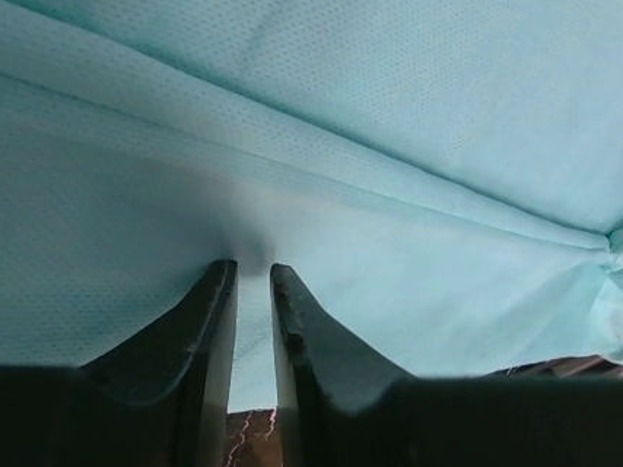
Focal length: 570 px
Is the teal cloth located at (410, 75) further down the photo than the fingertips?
no
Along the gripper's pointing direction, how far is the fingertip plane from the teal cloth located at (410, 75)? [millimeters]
35 mm
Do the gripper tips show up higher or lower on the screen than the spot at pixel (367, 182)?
lower
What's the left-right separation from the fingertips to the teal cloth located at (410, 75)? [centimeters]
4 cm to the right
